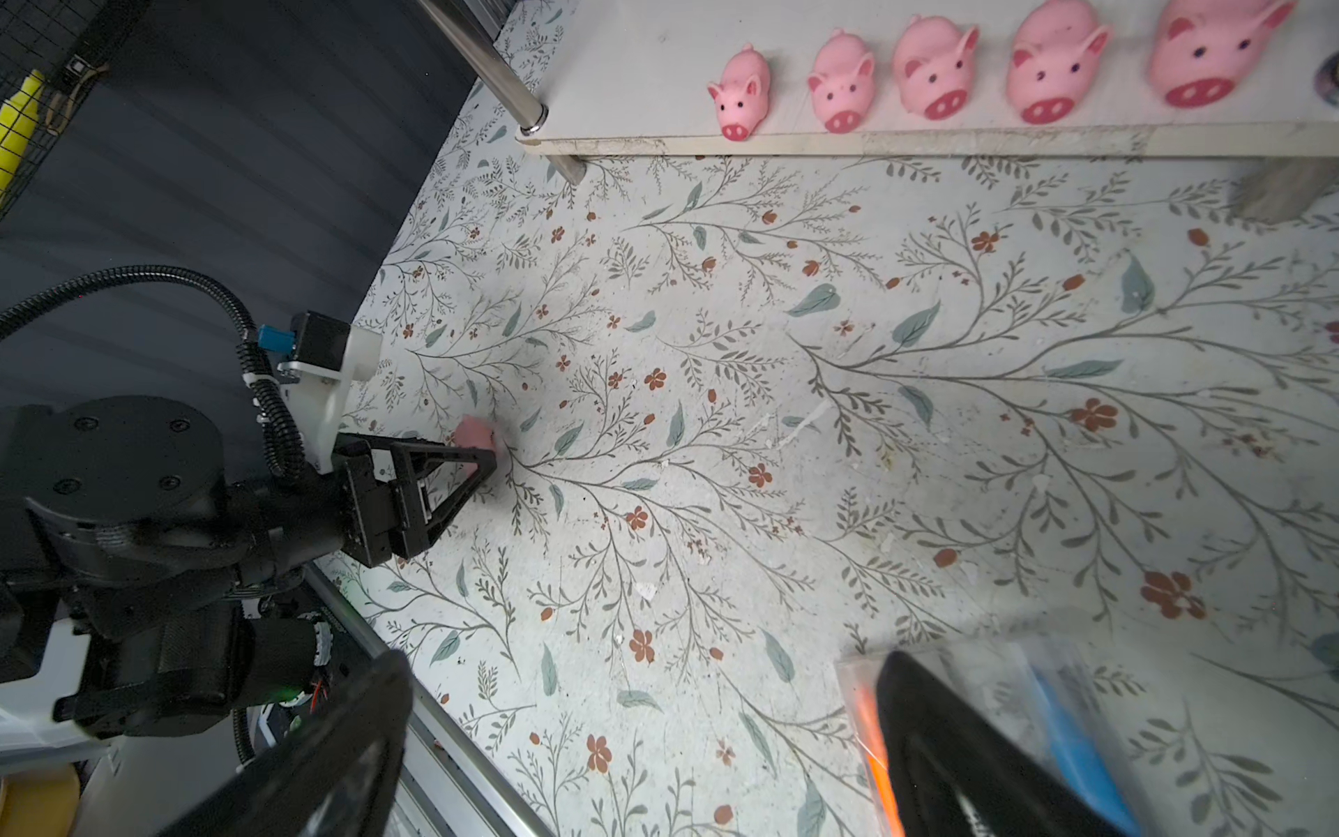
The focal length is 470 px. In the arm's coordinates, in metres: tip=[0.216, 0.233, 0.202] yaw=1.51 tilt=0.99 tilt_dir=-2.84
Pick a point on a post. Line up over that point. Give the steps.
Post: at (509, 88)
Going straight down, the gripper lands at: (808, 649)
Error right in the picture ≈ -0.162 m
Error up in the picture ≈ 0.388 m
Picture right, in the arm's axes = (cos(yaw), sin(yaw)) = (cos(1.51), sin(1.51)) = (0.061, 0.998)
Picture up, in the arm's axes = (-sin(yaw), cos(yaw)) = (-0.998, 0.061)
Move = error right × picture right + error up × picture up = -0.162 × (0.061, 0.998) + 0.388 × (-0.998, 0.061) = (-0.397, -0.138) m
Goal = tip + move = (0.216, 0.233) + (-0.397, -0.138) = (-0.181, 0.095) m
Distance to move = √((-0.397)² + (-0.138)²) = 0.420 m
Lined up to begin with (within 0.02 m)? 0.420 ≥ 0.02, so no
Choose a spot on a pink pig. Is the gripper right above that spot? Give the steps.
Pink pig: at (1062, 39)
Going straight down, the gripper lands at: (808, 649)
Error right in the picture ≈ 0.152 m
Error up in the picture ≈ 0.222 m
Picture right, in the arm's axes = (cos(yaw), sin(yaw)) = (cos(1.51), sin(1.51)) = (0.061, 0.998)
Picture up, in the arm's axes = (-sin(yaw), cos(yaw)) = (-0.998, 0.061)
Move = error right × picture right + error up × picture up = 0.152 × (0.061, 0.998) + 0.222 × (-0.998, 0.061) = (-0.212, 0.165) m
Goal = tip + move = (0.216, 0.233) + (-0.212, 0.165) = (0.004, 0.398) m
Distance to move = √((-0.212)² + 0.165²) = 0.269 m
Lined up (within 0.02 m)? 0.269 ≥ 0.02, so no
